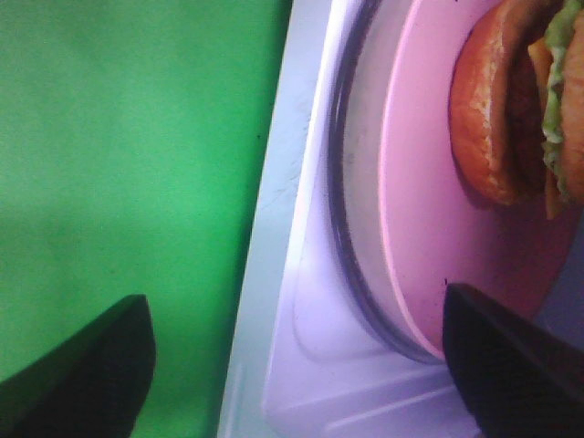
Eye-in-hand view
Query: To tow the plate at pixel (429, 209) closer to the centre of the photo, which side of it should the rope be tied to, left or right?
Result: left
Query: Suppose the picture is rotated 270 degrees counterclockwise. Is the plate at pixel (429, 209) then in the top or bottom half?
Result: bottom
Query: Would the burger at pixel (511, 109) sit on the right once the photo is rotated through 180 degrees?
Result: no
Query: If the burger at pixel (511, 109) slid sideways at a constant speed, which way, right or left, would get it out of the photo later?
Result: left
